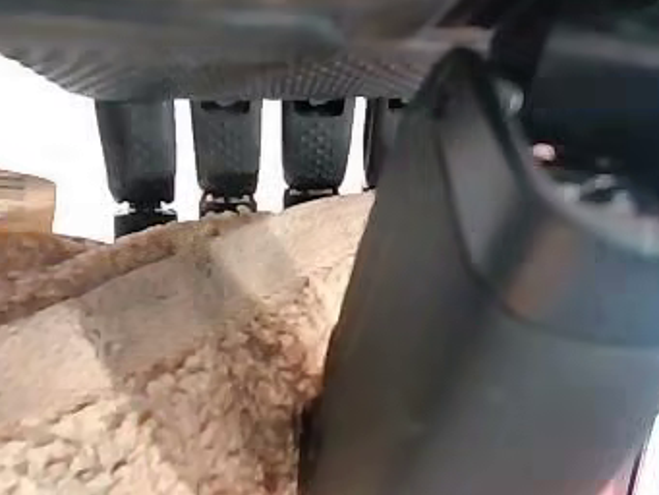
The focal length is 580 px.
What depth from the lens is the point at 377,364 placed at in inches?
2.96

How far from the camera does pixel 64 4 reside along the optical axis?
59 mm

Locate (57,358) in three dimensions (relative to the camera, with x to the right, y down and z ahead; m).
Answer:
(-0.046, 0.019, 0.093)

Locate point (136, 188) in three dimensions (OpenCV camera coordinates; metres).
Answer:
(-0.048, -0.015, 0.141)

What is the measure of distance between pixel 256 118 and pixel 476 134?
3.46 inches

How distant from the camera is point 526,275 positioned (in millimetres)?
51

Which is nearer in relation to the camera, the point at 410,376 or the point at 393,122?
the point at 410,376

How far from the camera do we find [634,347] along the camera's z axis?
5.6cm

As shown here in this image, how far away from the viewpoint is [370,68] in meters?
0.079

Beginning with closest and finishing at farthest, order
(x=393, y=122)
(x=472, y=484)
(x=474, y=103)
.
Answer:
(x=474, y=103) < (x=472, y=484) < (x=393, y=122)

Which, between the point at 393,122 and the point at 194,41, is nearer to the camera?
the point at 194,41

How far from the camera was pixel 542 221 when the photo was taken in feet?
0.161

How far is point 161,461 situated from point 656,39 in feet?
0.283

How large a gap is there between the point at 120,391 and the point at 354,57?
0.209ft

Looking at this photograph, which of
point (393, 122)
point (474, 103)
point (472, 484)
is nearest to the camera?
point (474, 103)

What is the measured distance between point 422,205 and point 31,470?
0.233ft

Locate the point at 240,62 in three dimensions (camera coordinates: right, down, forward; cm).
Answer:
(-1.2, -2.5, 7.8)

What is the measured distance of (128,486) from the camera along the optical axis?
0.297ft

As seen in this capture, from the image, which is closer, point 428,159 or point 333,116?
point 428,159

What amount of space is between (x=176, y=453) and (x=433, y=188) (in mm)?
65

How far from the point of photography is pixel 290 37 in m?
0.070

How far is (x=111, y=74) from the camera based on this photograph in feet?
0.270

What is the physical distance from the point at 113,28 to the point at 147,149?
0.234ft
